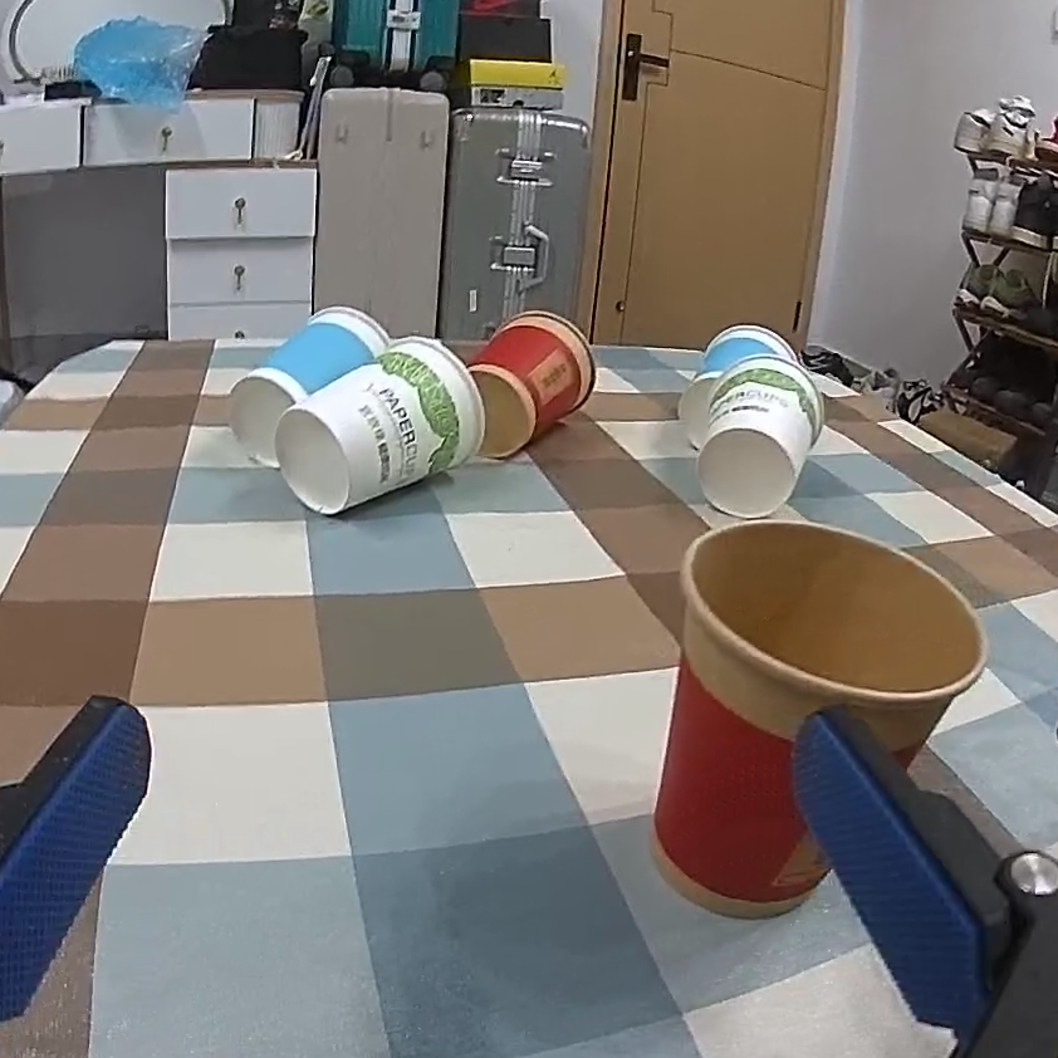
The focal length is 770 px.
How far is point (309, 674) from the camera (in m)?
0.253
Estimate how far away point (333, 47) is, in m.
1.623
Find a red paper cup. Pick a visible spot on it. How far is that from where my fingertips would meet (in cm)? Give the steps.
Where the fingertips would meet: at (469, 687), depth ≈ 13.1 cm
Red paper cup: at (534, 375), depth ≈ 42.8 cm
Ahead = object depth - fingertip depth = 42.8 - 13.1 = 29.7 cm
Right of the fingertips ≈ 3.6 cm
Down from the fingertips ≈ -9.7 cm
Distance = sqrt(ahead^2 + right^2 + down^2) = sqrt(29.7^2 + 3.6^2 + (-9.7)^2) = 31.5 cm
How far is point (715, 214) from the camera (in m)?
2.459
